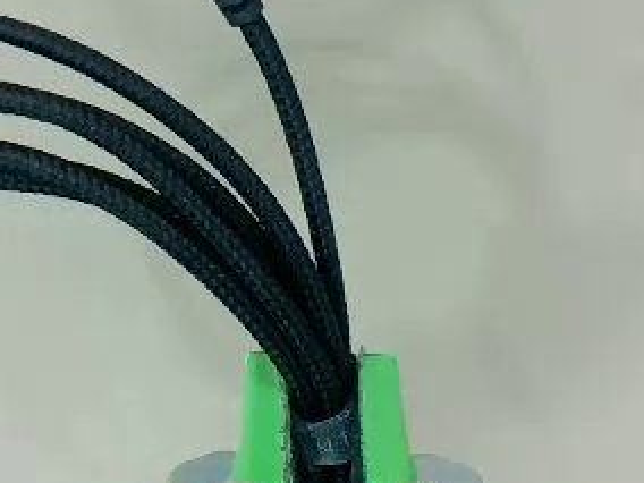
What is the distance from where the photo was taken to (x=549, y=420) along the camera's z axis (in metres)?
0.337

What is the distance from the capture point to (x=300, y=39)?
0.930ft

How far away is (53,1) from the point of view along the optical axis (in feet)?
0.916

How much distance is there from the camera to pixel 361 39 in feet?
0.929

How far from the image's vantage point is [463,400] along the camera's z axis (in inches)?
13.13

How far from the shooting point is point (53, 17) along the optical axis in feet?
0.923

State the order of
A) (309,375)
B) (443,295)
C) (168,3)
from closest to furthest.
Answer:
(309,375)
(168,3)
(443,295)

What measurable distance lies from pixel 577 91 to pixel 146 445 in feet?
0.753

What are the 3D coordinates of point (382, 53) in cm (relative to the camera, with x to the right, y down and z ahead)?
(2.2, -6.6, 28.5)

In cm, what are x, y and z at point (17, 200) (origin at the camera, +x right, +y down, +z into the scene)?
(-11.9, -1.5, 30.6)

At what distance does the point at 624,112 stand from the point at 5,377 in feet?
0.904

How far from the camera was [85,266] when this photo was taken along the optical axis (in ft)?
1.033

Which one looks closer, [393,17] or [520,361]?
[393,17]

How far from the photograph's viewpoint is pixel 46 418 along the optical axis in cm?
34.1

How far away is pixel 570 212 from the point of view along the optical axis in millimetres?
304

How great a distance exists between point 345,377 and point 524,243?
186mm

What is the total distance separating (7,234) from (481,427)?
21.1 centimetres

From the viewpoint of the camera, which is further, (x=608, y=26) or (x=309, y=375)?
(x=608, y=26)

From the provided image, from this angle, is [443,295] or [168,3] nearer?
[168,3]

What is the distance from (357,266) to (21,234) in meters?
0.133

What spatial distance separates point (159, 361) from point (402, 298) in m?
0.102

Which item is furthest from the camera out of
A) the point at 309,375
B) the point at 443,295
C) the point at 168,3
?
the point at 443,295

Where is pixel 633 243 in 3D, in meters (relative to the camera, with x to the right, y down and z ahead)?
(0.123, 0.002, 0.309)
